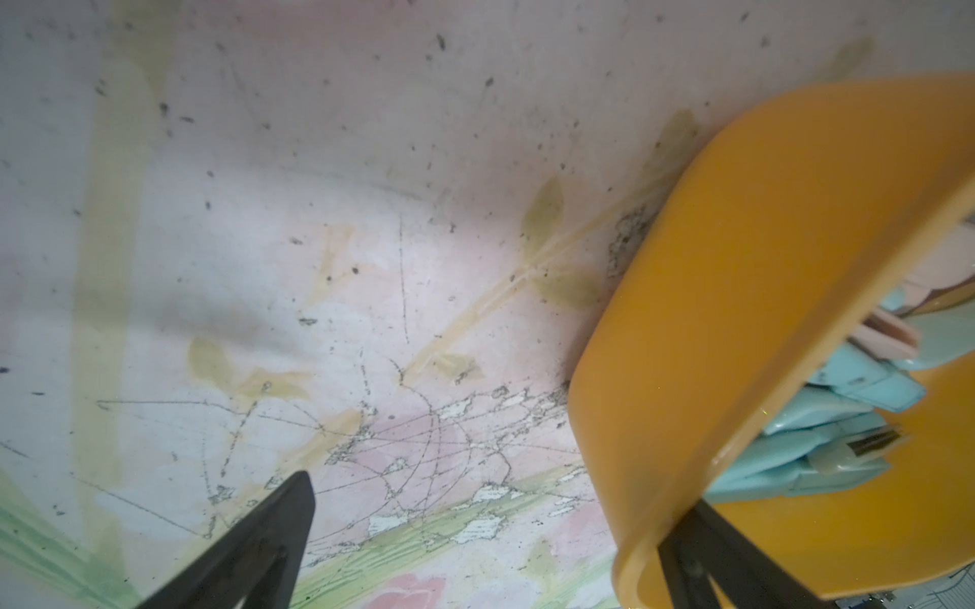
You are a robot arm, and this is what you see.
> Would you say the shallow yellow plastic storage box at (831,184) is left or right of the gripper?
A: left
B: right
B
